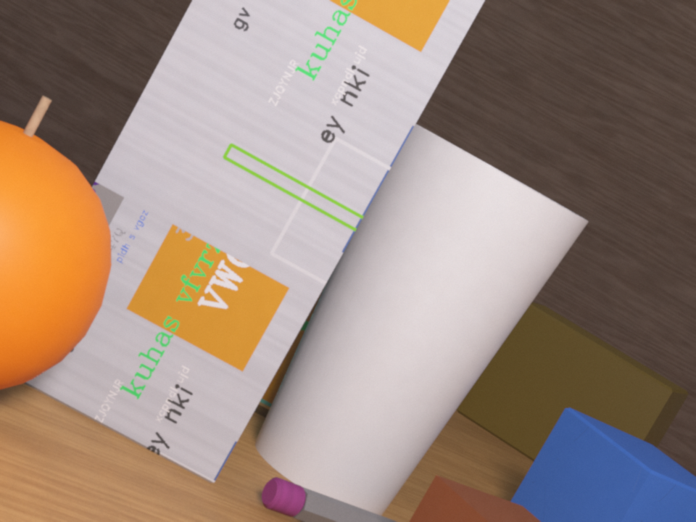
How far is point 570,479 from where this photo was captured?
0.554m

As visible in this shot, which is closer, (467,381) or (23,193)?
(23,193)

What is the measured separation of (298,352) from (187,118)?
10.2 cm

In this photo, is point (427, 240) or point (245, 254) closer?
point (245, 254)

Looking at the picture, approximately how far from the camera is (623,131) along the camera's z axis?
2969 mm

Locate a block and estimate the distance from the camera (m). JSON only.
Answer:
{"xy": [562, 378], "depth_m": 0.726}

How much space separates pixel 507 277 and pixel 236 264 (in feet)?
0.290

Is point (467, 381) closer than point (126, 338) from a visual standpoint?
No

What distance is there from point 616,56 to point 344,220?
264.1cm

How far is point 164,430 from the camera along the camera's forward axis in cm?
42.1

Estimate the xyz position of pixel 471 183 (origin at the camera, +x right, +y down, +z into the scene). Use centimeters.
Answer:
(3.6, -2.3, 44.8)

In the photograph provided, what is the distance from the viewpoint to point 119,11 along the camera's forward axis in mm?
3203

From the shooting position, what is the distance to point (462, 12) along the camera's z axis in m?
0.407

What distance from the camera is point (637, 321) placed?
116.57 inches

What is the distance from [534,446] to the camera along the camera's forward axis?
0.728 m

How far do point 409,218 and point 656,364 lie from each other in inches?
101.26

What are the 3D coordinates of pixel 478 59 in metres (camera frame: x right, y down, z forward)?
(0.259, -0.400, 3.033)

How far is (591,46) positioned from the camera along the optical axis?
9.789 feet
